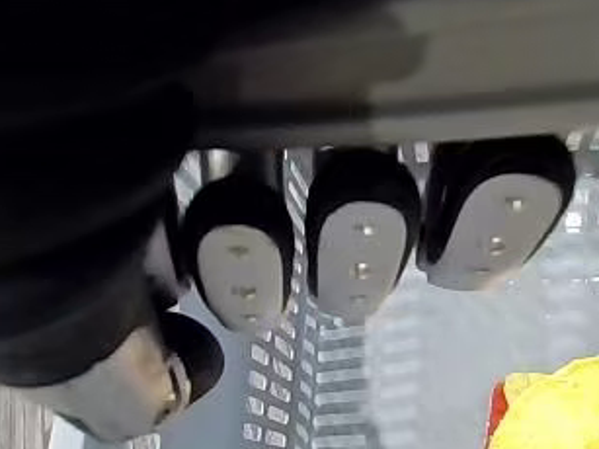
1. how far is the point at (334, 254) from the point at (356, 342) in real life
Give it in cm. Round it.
about 28 cm
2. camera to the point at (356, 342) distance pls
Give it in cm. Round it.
about 36 cm
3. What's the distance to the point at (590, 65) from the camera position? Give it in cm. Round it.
about 7 cm
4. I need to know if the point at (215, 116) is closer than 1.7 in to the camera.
no
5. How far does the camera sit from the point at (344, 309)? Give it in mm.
about 105 mm
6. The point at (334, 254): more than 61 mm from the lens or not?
yes
